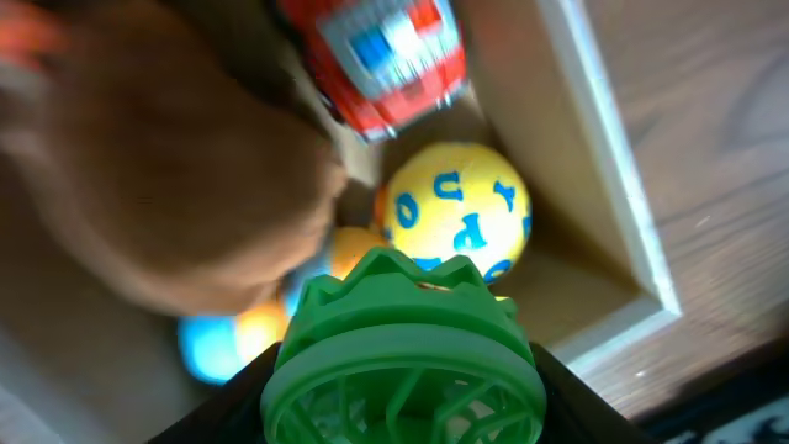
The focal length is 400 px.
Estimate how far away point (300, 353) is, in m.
0.066
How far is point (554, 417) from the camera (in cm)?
7.2
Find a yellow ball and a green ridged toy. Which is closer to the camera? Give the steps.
Yellow ball: at (459, 202), depth ≈ 15.0 cm
Green ridged toy: at (434, 339), depth ≈ 6.1 cm
Depths: 6.1 < 15.0
Answer: green ridged toy
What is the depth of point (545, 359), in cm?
8.2
